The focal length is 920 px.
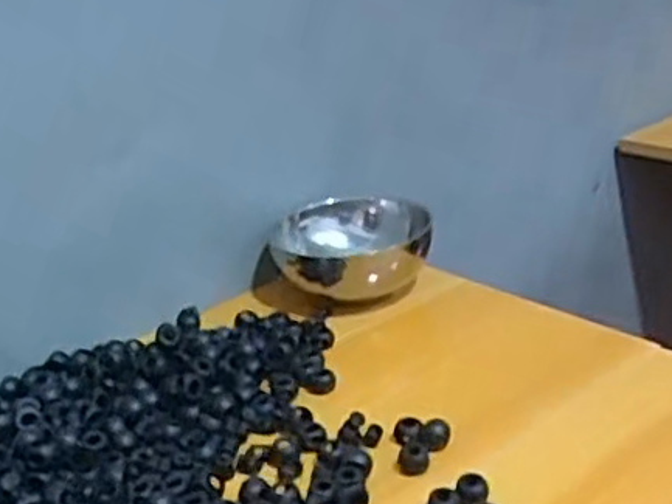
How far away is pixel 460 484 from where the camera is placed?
0.47 meters

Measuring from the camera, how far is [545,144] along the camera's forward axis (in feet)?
3.99

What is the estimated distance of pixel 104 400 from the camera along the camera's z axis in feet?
1.86

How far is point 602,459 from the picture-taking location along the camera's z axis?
1.648ft

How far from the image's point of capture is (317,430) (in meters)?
0.53

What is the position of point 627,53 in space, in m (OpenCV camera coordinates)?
(0.369, -0.251, 1.151)

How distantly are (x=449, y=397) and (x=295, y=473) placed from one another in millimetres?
123

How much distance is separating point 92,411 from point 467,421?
0.744 ft

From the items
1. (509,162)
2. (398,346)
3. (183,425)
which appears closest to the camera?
(183,425)

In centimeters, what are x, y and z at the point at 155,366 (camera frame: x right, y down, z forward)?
(-11.6, 7.4, 59.4)

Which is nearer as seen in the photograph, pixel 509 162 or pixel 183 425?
pixel 183 425

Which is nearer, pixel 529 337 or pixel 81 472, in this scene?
pixel 81 472

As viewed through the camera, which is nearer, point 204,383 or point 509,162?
point 204,383

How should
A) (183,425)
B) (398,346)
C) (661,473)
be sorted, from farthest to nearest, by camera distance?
(398,346), (183,425), (661,473)

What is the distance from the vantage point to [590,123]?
121.2 cm

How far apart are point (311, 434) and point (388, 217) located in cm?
24.2

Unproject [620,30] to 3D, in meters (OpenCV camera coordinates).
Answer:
(0.341, -0.266, 1.091)

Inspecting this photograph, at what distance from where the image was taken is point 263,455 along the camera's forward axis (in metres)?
0.52

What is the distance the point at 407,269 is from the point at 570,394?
168mm

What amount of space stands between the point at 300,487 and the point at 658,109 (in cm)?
100.2

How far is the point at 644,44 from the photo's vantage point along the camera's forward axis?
3.879ft

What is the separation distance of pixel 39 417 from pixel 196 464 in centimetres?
9.9

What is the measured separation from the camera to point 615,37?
110.2 cm
